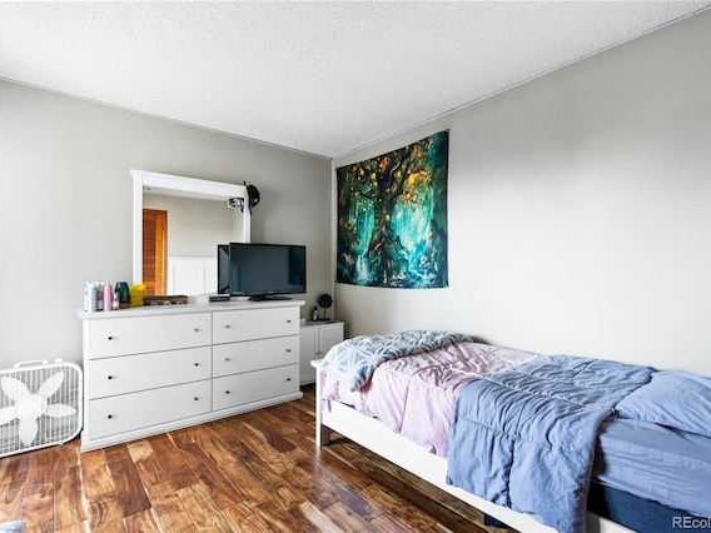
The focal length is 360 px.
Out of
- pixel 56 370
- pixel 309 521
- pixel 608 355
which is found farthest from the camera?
pixel 56 370

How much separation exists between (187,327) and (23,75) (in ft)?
6.59

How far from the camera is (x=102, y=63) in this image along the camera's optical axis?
223 centimetres

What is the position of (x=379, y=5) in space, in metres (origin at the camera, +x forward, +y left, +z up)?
(1.77, -0.12, 1.28)

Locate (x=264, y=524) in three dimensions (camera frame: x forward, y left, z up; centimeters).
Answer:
(168, 43, -121)

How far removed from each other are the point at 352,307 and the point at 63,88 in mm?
3029

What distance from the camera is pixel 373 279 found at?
3.64 meters

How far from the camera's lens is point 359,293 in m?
3.86

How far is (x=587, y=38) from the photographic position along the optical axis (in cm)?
204

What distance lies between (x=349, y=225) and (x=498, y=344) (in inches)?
78.1

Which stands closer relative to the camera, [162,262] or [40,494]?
[40,494]

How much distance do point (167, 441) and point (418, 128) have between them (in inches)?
125

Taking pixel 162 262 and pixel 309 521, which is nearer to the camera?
pixel 309 521

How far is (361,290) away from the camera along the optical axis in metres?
3.85

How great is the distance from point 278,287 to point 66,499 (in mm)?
2072

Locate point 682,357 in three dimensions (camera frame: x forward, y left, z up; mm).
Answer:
(1868, -1690, -469)

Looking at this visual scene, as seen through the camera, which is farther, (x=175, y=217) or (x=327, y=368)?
(x=175, y=217)

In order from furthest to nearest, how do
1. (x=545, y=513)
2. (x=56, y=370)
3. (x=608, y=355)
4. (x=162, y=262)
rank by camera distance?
(x=162, y=262), (x=56, y=370), (x=608, y=355), (x=545, y=513)

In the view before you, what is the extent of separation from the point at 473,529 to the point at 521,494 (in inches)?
18.3

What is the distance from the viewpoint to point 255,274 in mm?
3356

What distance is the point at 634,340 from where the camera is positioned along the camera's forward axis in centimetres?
203

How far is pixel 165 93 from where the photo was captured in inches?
104

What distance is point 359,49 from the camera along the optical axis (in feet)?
6.97
